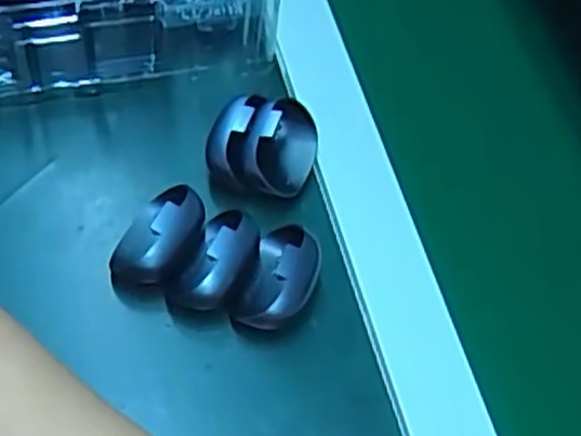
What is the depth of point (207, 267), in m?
0.359
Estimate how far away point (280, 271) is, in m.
0.357
